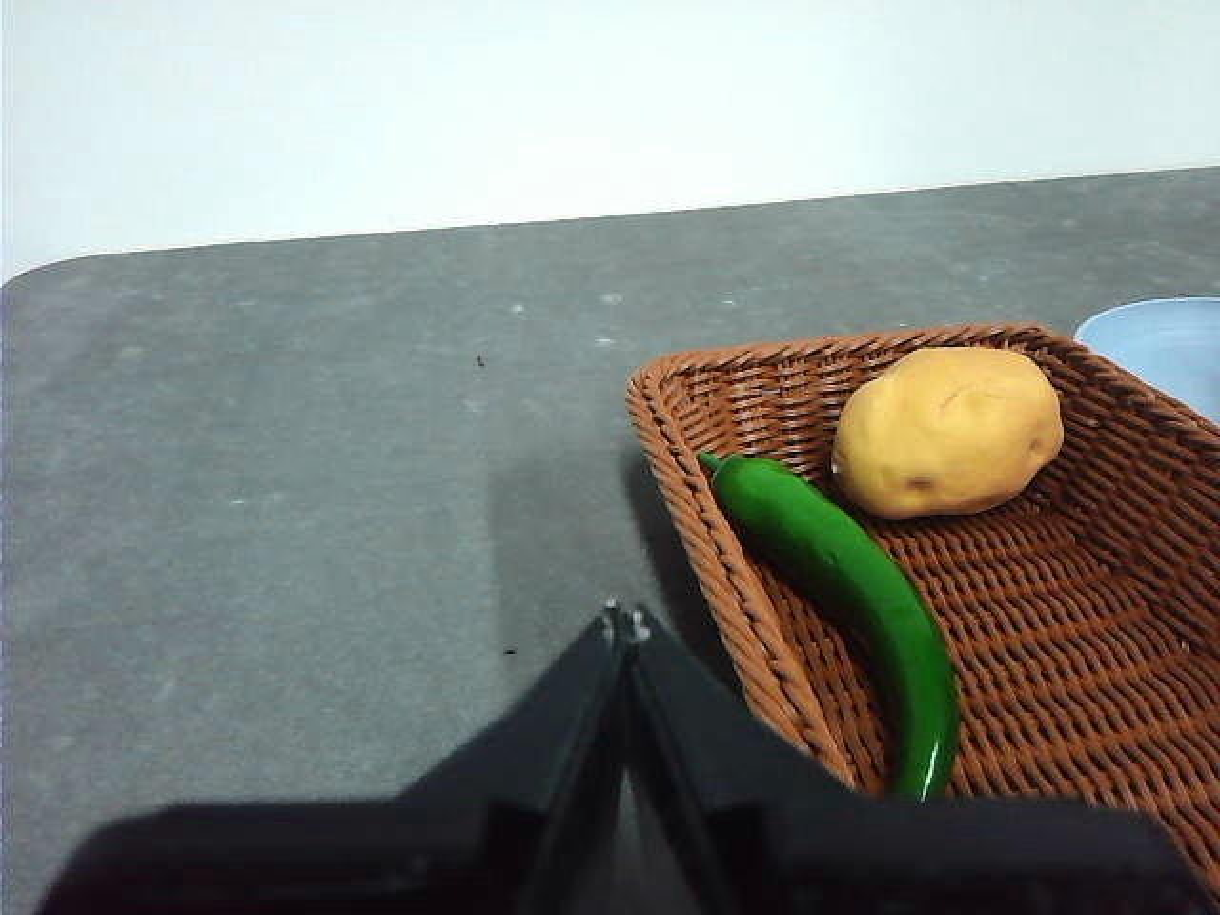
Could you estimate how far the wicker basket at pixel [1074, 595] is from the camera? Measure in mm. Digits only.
304

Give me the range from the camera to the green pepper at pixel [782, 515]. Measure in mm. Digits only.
302

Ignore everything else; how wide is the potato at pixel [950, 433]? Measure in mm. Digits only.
83

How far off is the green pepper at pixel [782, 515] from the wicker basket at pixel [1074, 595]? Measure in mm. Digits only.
106

